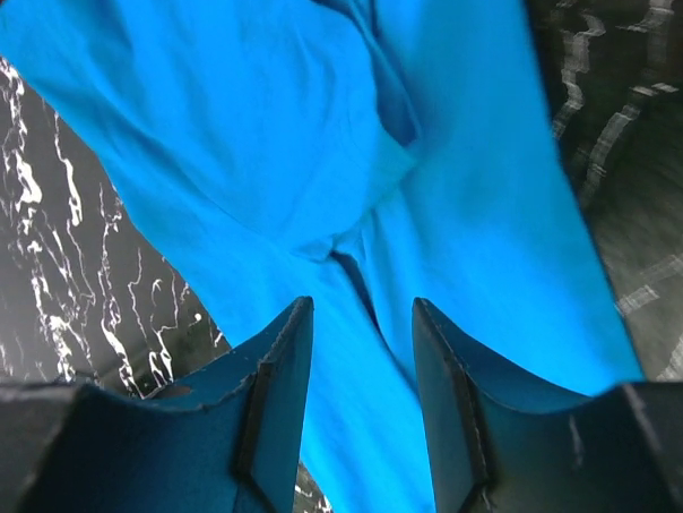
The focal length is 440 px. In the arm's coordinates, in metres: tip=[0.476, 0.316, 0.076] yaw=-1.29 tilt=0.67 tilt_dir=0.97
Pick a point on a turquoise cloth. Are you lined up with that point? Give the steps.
Turquoise cloth: pixel (283, 121)
Going straight down, the gripper lands at: (415, 252)
Offset right in the image: about -0.065 m
Offset up in the image: about 0.052 m
Image right, in the arm's axes = (cos(yaw), sin(yaw)) = (cos(-1.29), sin(-1.29)) = (0.277, -0.961)
Image up, in the arm's axes = (-sin(yaw), cos(yaw)) = (0.961, 0.277)
Move = offset right * image right + offset up * image up = -0.065 * (0.277, -0.961) + 0.052 * (0.961, 0.277) = (0.032, 0.077) m
New position = tip + move = (0.476, 0.316) + (0.032, 0.077) = (0.508, 0.393) m
Distance to move = sqrt(0.032^2 + 0.077^2) = 0.083 m
Lined up (within 0.02 m)? 0.083 >= 0.02, so no
